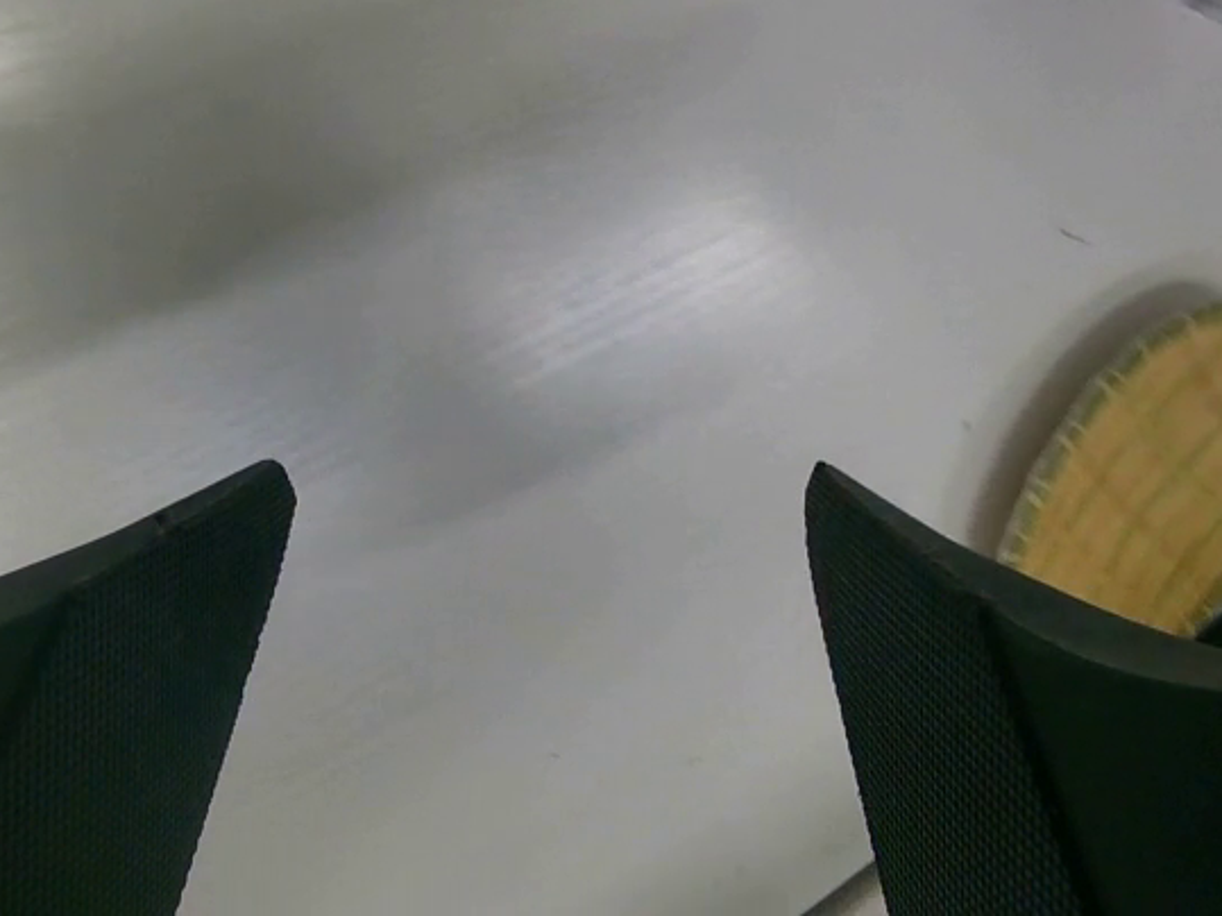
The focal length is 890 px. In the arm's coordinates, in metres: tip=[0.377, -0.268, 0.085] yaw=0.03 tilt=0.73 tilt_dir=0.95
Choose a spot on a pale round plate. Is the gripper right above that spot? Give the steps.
Pale round plate: pixel (1180, 463)
Where the gripper would land: (417, 370)
Gap right in the picture ≈ 0.318 m
Gap up in the picture ≈ -0.085 m
Picture right, in the arm's axes = (cos(yaw), sin(yaw)) = (cos(0.03), sin(0.03)) = (1.000, 0.030)
Picture up, in the arm's axes = (-sin(yaw), cos(yaw)) = (-0.030, 1.000)
Move = gap right × picture right + gap up × picture up = 0.318 × (1.000, 0.030) + (-0.085) × (-0.030, 1.000) = (0.321, -0.075) m
Target = tip + move = (0.377, -0.268) + (0.321, -0.075) = (0.698, -0.343) m
Length of the move = √(0.321² + (-0.075)²) = 0.330 m
Lined up (within 0.02 m)? 0.330 ≥ 0.02, so no
